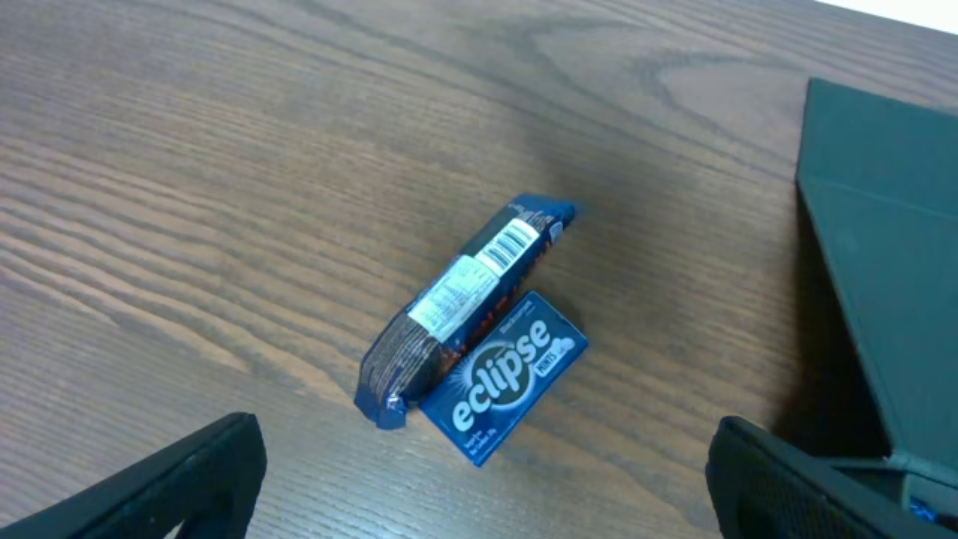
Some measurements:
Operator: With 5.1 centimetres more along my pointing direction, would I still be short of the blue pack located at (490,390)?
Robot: yep
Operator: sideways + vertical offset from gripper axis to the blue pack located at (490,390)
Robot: right 0.4 centimetres and down 7.1 centimetres
